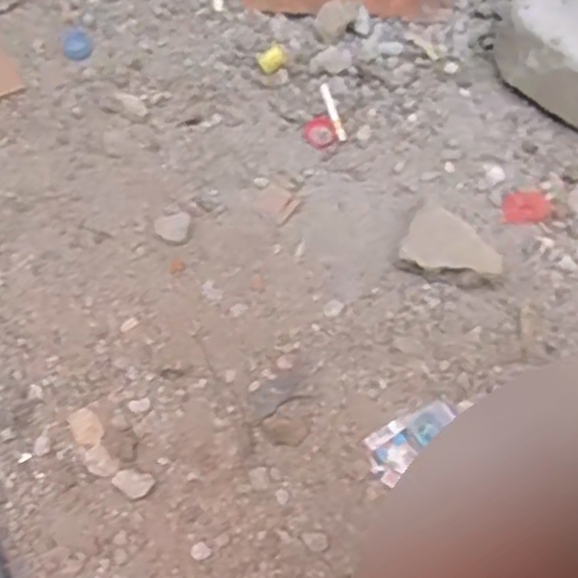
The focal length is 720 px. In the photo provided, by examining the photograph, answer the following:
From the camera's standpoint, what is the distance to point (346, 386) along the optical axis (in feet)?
2.066

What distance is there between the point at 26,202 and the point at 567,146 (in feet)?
1.775

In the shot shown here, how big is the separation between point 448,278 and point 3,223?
0.424m

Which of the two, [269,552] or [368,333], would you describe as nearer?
[269,552]

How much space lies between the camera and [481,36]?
79.4 cm

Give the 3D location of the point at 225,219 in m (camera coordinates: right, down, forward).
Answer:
(-0.060, -0.064, 0.708)

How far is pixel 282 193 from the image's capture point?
2.356 feet

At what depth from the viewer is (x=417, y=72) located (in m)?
0.794

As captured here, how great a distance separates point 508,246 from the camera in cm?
69.2

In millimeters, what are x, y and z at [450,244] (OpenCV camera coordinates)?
(145, -38, 655)

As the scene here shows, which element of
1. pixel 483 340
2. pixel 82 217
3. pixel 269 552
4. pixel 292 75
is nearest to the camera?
pixel 269 552

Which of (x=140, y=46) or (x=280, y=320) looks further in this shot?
(x=140, y=46)

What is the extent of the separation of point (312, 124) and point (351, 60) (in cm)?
8.8

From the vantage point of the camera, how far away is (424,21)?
2.711 ft

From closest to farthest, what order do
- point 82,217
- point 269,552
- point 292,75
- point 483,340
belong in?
point 269,552
point 483,340
point 82,217
point 292,75

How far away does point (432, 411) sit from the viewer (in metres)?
0.611

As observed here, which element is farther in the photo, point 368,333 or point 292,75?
point 292,75

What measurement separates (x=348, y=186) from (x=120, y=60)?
0.293 meters

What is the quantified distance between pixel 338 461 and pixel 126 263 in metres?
0.273

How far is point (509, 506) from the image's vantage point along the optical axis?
1.893ft

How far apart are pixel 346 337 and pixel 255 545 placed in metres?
0.201

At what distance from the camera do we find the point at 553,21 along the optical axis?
71.6 cm

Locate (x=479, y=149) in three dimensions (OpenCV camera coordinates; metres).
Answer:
(0.192, -0.138, 0.749)
